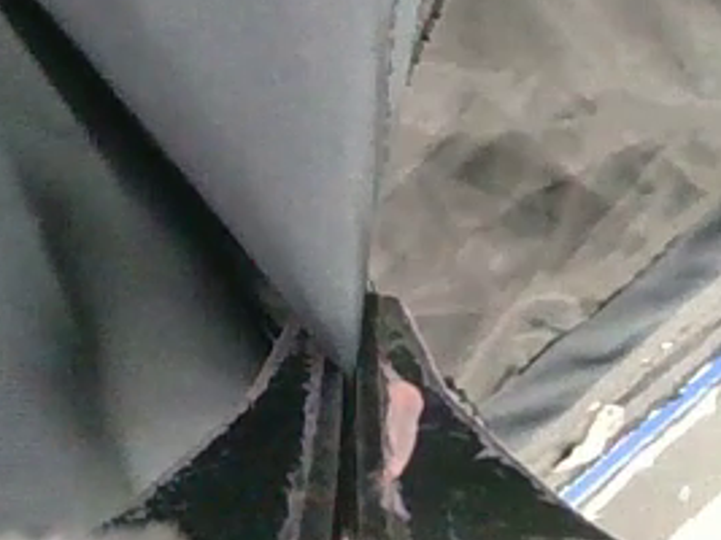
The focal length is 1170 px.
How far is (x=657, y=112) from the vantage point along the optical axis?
249 mm

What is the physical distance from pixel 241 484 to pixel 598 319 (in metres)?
0.196

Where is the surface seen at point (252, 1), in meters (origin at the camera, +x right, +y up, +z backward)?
(-0.013, 0.032, -0.138)

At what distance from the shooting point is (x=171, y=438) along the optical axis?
204 mm

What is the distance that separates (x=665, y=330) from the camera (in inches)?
11.55

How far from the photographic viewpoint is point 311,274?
13.2 cm

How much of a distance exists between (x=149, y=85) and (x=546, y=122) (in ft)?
0.372

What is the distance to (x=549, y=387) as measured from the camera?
278 mm

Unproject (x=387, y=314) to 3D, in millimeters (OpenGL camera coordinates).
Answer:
(3, -5, -139)

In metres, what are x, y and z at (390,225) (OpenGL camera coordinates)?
(0.006, 0.009, -0.224)

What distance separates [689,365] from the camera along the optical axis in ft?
1.031

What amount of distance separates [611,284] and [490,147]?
0.060m

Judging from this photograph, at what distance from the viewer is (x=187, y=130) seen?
0.138m

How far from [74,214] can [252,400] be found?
3.17 inches

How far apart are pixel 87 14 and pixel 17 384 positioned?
0.072 metres

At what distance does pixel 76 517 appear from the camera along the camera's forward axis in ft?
0.663

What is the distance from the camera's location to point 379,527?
84 millimetres
